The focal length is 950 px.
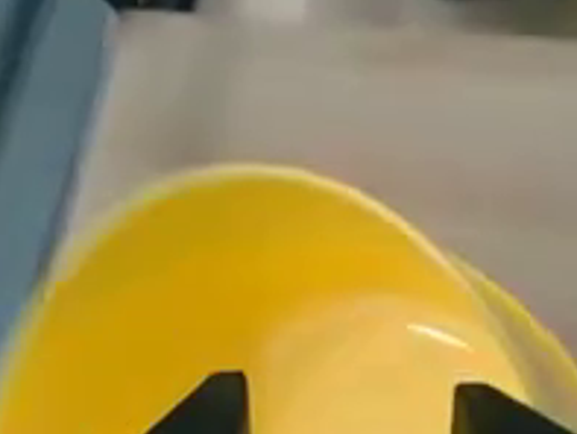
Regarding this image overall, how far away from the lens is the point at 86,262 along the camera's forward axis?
7.58 inches

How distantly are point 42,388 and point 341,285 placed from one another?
66 millimetres

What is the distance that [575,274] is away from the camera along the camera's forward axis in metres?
0.222

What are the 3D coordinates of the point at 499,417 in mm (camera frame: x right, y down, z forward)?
(21, 20, 94)

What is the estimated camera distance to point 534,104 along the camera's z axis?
23.4 centimetres

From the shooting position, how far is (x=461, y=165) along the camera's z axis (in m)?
0.237

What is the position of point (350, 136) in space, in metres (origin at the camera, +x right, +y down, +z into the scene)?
(0.016, -0.021, 0.246)

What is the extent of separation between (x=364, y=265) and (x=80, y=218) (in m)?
0.086

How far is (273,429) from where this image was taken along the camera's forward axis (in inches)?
8.20

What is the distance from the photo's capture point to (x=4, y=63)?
1510 mm

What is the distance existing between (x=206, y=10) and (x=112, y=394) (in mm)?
274

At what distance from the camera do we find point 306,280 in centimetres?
20.3

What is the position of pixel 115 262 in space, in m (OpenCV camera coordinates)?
(-0.036, 0.009, 0.194)

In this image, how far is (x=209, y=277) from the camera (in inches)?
7.93

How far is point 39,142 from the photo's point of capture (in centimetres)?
144.0
